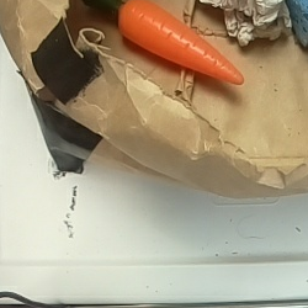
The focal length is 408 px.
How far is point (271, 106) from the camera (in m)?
0.286
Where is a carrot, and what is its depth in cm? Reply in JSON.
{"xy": [179, 40], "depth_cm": 26.2}
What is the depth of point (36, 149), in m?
0.285
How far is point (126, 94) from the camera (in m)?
0.164
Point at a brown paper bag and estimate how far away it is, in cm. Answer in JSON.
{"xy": [190, 142], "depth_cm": 16.3}
